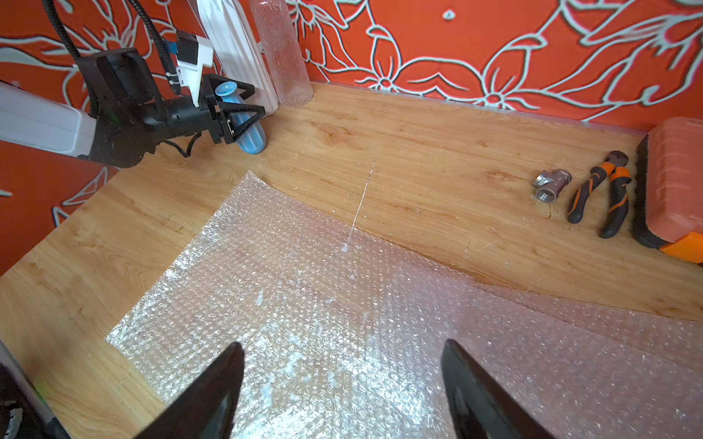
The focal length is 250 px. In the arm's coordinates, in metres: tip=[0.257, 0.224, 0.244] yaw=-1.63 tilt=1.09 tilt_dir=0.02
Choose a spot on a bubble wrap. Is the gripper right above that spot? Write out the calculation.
Bubble wrap: at (340, 311)
Spot straight below the gripper: (374, 386)
Gap right in the picture ~ -0.039 m
Gap up in the picture ~ 0.078 m
Picture right, in the arm's axes = (cos(yaw), sin(yaw)) = (cos(-1.63), sin(-1.63)) = (-0.059, -0.998)
Picture up, in the arm's axes = (-sin(yaw), cos(yaw)) = (0.998, -0.059)
Move = gap right * picture right + gap up * picture up = -0.039 * (-0.059, -0.998) + 0.078 * (0.998, -0.059) = (0.080, 0.034) m
New position = tip + move = (0.257, 0.224) + (0.080, 0.034) = (0.337, 0.258) m
Distance to move = sqrt(0.080**2 + 0.034**2) = 0.087 m
Lined up (within 0.02 m)? 0.087 >= 0.02, so no
